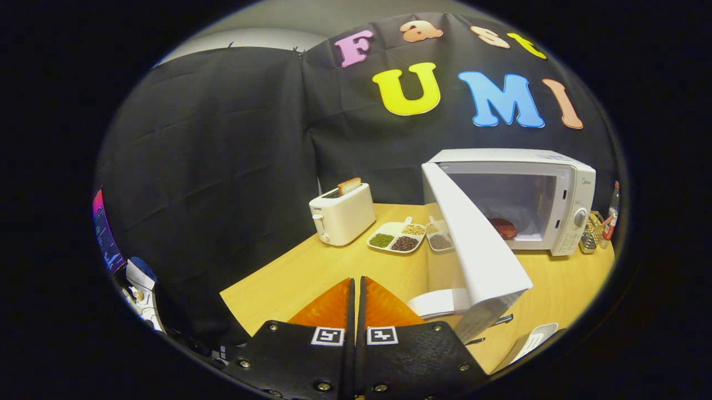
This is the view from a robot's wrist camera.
Pixel (406, 275) from the boxy white microwave @ (517, 194), distance, in cm? Round it. Answer: I get 43 centimeters.
Estimate the distance that separates pixel (236, 270) and pixel (246, 301). Give it in cm. Round it. Answer: approx 42 centimeters
Of pixel (387, 83) and the boxy white microwave @ (517, 194), which is a longer way from the camera? Answer: Pixel (387, 83) is further.
What's the camera depth reading for pixel (267, 88), in cm? Round it. Answer: Close to 70 centimeters.
Give the depth of pixel (246, 301) relative to the camera. Give it in cm. Round it. Answer: Approximately 33 centimeters.
the depth at pixel (271, 236), in cm? Round it. Answer: Somewhere near 80 centimeters.
